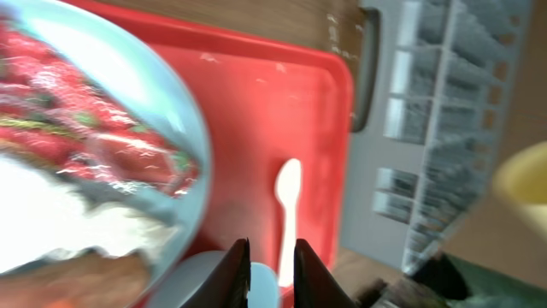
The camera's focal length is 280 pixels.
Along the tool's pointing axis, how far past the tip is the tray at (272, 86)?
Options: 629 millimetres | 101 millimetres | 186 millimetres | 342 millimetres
186 millimetres

